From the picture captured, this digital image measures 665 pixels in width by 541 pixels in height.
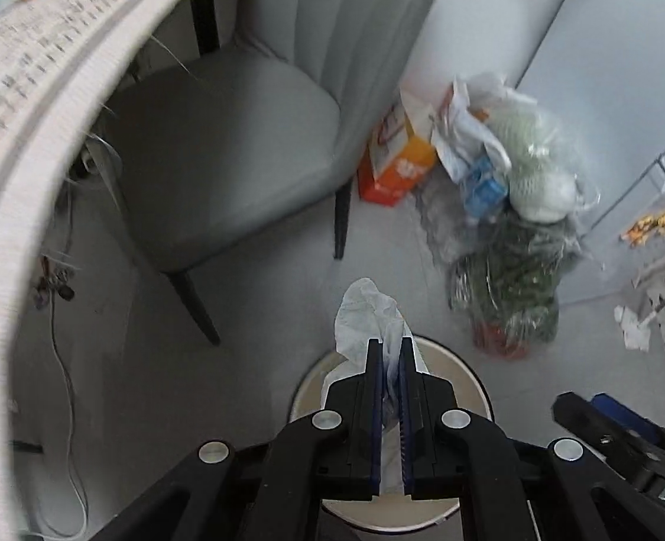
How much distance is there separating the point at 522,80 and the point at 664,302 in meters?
0.917

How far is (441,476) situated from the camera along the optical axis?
0.208 feet

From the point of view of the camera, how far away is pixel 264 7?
55.6 centimetres

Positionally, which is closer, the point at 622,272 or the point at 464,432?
the point at 464,432

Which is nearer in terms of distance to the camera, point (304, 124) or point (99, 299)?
point (304, 124)

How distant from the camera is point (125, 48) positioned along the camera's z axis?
0.146 meters

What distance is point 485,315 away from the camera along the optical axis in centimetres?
78.5

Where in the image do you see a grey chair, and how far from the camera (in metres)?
(280,115), 0.552 metres

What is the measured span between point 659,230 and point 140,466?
1305 millimetres

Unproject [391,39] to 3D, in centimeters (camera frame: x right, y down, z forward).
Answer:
(5.9, -26.8, 35.7)

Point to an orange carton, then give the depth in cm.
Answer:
(399, 163), 87.9 cm

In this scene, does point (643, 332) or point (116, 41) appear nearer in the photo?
point (116, 41)

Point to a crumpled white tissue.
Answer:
(365, 311)

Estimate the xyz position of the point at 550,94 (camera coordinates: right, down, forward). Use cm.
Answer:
(53.1, -44.4, 71.2)

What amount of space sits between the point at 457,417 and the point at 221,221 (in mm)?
426

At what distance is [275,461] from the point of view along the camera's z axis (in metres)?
0.065

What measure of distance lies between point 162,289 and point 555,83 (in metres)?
1.111

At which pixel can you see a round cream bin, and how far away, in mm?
(470, 373), 405 mm

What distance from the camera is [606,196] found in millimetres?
597

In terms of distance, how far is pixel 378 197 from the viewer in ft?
3.297

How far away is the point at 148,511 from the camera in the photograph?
50 millimetres
